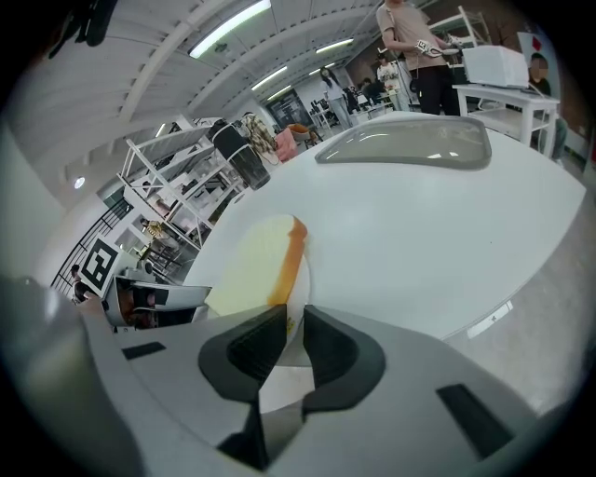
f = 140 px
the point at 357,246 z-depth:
5.2 inches
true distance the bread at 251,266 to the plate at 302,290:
2.2 inches
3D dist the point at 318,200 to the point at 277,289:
6.2 inches
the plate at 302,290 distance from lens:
4.9 inches
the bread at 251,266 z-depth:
5.5 inches
